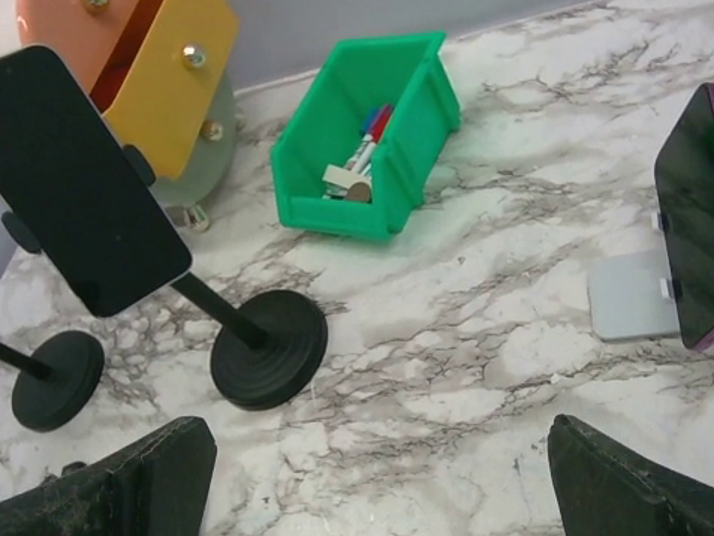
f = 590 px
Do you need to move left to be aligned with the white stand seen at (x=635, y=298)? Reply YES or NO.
NO
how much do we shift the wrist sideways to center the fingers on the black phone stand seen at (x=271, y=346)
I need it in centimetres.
left: 10.1
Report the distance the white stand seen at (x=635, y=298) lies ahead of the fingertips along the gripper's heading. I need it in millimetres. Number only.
204
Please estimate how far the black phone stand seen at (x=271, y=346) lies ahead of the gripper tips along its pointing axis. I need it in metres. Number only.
0.244
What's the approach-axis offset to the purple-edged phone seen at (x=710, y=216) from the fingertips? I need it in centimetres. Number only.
17.6
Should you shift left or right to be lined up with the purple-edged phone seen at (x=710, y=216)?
right
